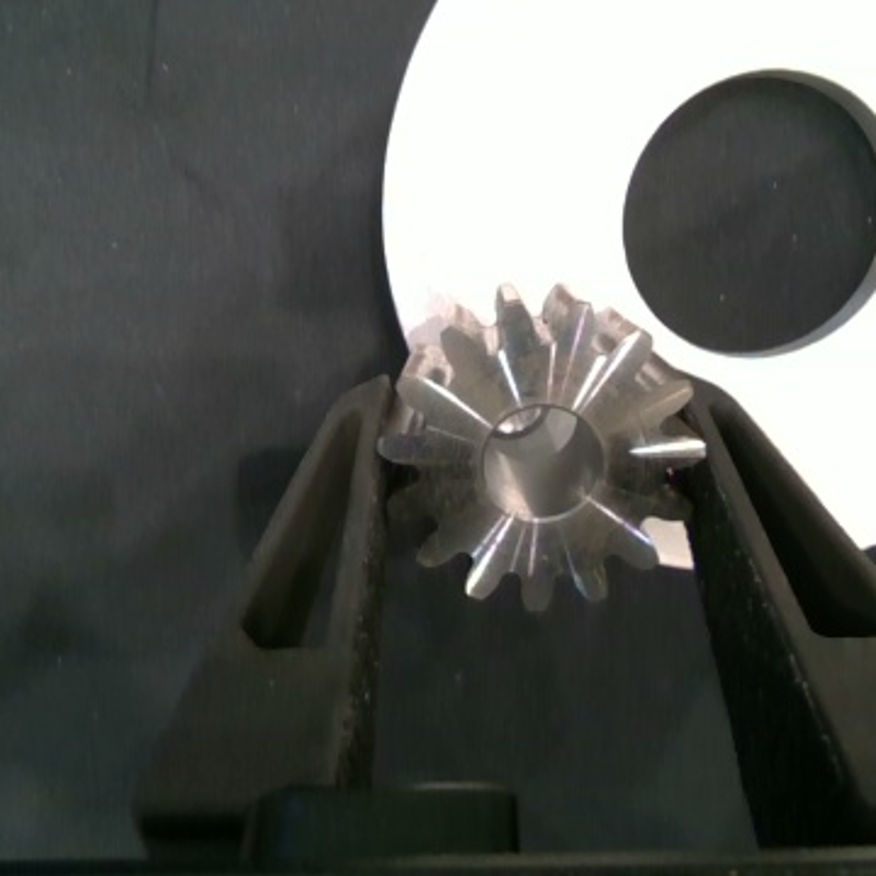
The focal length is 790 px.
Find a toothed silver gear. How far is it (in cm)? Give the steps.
Pixel: (543, 441)
Edges: (468, 588), (611, 311)
Size in pixels = sqrt((611 - 468)^2 + (588 - 311)^2) = 312 px
Real size: about 4.2 cm
Distance = focal length * real size / size in pixels = 790 * 4.2 / 312 = 10.6 cm
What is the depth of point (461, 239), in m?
0.143
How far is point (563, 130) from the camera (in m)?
0.138
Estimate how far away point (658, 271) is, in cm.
15.0
